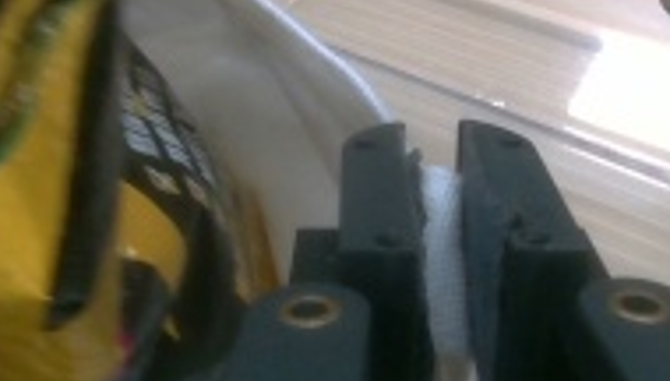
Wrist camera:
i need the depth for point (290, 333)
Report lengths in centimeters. about 6.8 cm
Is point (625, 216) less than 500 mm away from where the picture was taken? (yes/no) yes
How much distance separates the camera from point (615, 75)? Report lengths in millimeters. about 343 mm
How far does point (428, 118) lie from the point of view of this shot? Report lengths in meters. about 0.332 m
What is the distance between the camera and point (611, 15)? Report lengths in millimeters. about 373 mm
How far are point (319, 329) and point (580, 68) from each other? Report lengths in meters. about 0.311 m
